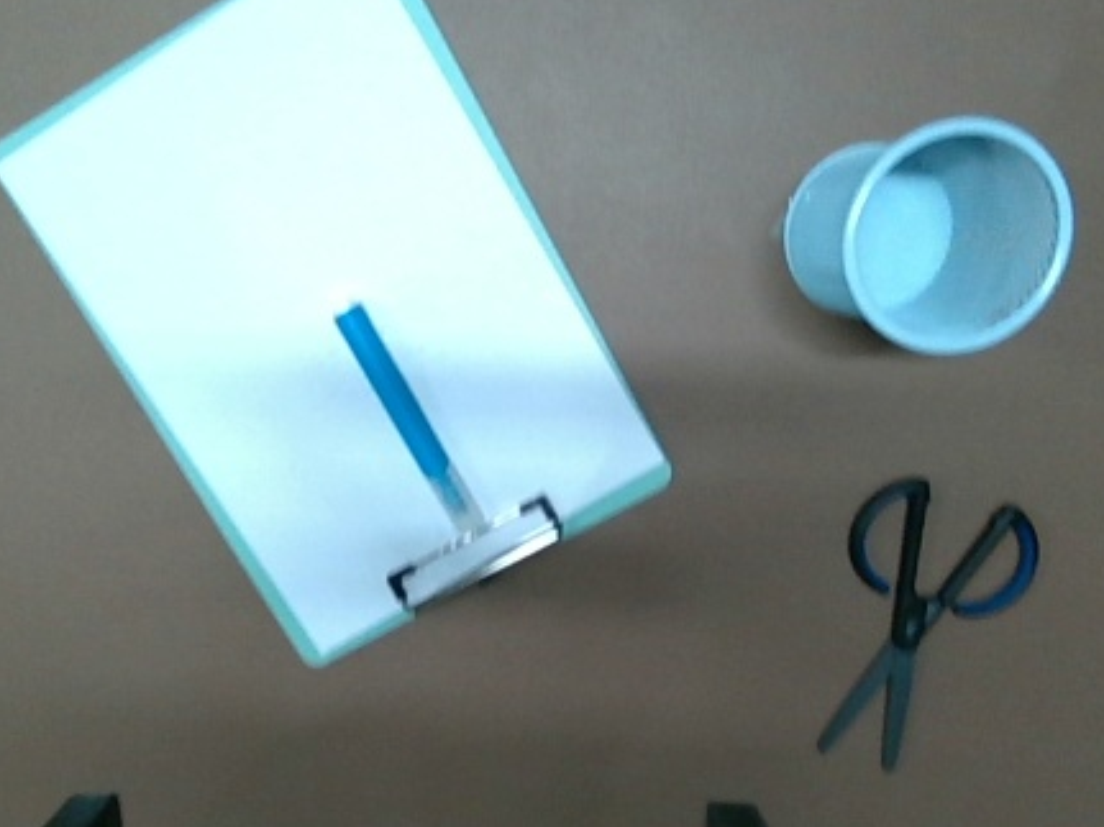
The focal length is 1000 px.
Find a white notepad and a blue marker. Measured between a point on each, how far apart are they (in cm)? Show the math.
White notepad: at (290, 162), depth ≈ 48.0 cm
Blue marker: at (354, 323), depth ≈ 48.5 cm
Offset across the image ≈ 8.4 cm
Depth offset = 48.5 − 48.0 = 0.5 cm
Total distance = √(offset across the image² + depth offset²) = √(8.4² + 0.5²) = 8.4 cm
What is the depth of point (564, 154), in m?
0.478
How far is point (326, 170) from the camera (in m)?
0.480
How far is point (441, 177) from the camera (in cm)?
48.0
